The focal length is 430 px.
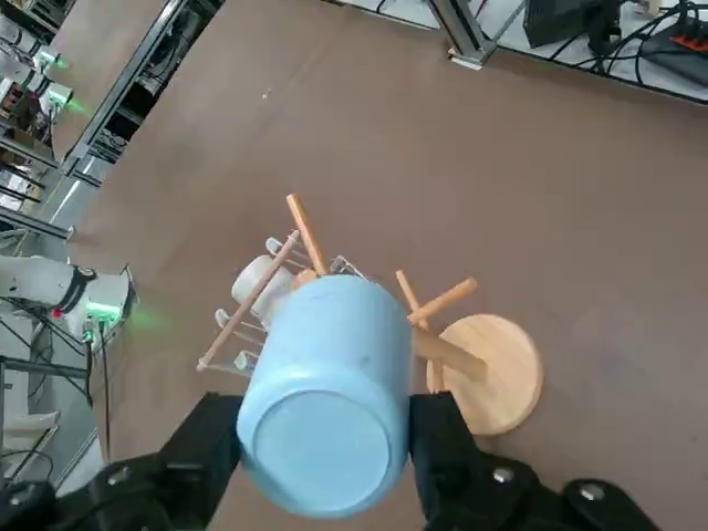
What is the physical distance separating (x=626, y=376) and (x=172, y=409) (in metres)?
0.85

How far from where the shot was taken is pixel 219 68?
1.39 metres

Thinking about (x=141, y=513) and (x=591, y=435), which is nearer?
(x=141, y=513)

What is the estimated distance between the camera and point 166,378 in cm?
96.4

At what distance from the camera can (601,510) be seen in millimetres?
79

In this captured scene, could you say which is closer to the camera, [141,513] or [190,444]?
[141,513]

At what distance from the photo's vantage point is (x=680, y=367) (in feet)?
1.42

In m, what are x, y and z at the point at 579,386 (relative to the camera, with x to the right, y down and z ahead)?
(0.251, 0.132, 0.481)

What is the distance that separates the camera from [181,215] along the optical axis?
1.19m

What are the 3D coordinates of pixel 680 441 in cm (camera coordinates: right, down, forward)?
(31.6, 16.8, 41.5)

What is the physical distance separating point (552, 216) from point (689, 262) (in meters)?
0.16

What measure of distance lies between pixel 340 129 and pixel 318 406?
33.65 inches

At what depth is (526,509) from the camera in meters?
0.09

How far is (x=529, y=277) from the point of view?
559 mm

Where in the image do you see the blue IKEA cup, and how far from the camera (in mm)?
(330, 388), 113 mm

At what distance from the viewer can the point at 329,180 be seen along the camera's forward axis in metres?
0.87

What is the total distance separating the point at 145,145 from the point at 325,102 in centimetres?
91.0

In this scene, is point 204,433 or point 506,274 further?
point 506,274
